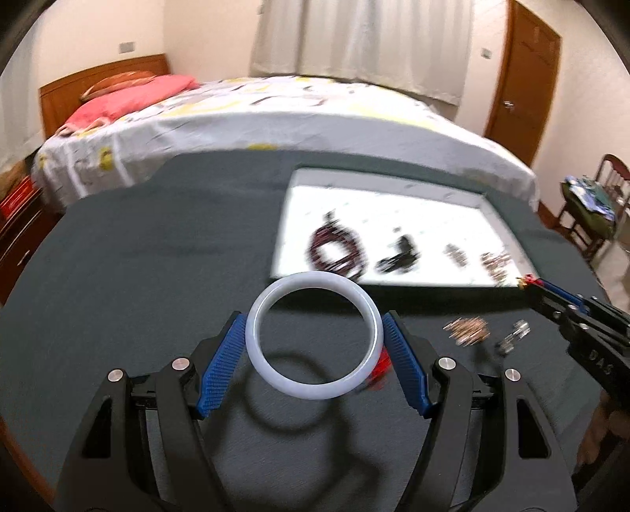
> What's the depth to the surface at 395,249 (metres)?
~0.270 metres
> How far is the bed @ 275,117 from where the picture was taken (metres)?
~0.501 metres
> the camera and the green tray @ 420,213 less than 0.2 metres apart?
no
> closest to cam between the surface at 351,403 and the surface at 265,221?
the surface at 351,403
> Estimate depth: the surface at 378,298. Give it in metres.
~0.206 metres
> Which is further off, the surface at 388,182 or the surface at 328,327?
the surface at 388,182
